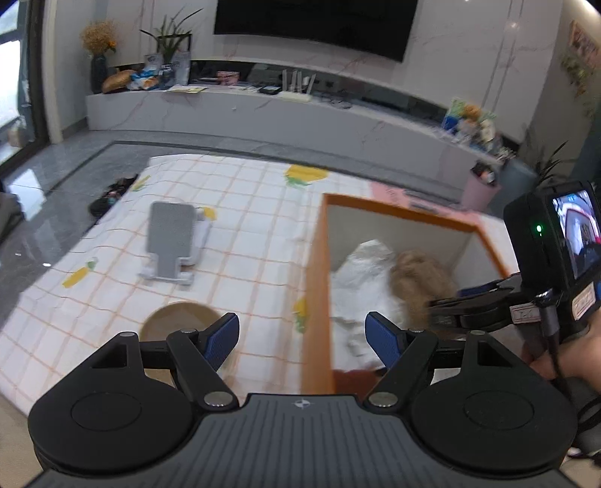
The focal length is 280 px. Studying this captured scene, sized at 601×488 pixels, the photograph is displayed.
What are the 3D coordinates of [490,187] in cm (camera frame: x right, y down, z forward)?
(103.5, -35.4, 125.0)

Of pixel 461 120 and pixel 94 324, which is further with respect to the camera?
pixel 461 120

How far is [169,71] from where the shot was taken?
1.418 meters

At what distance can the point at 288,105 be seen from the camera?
145.3cm

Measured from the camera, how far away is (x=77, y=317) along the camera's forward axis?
23.9 centimetres

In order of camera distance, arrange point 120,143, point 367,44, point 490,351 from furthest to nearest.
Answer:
point 120,143 → point 367,44 → point 490,351

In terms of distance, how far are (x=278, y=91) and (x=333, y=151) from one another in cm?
51.5

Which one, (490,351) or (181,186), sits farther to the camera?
(181,186)

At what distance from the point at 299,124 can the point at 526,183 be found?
1469 millimetres

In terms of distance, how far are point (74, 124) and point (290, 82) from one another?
5.714ft

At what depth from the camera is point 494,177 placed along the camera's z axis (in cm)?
126.2

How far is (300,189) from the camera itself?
502 millimetres

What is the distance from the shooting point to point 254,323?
290 millimetres

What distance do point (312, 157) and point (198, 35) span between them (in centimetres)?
116.6

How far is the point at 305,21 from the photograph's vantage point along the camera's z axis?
121.2cm

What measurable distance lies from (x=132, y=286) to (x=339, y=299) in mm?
245

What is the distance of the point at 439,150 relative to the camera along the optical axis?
4.928 feet

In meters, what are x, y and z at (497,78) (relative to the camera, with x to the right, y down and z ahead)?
(1.338, -1.176, 1.272)

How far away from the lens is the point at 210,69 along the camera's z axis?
5.034 ft

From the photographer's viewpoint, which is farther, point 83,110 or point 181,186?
point 83,110

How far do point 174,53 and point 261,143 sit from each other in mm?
895

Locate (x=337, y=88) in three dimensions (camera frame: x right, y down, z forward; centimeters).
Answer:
(23.4, -104.8, 157.3)

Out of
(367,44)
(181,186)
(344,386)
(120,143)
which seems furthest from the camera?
(120,143)
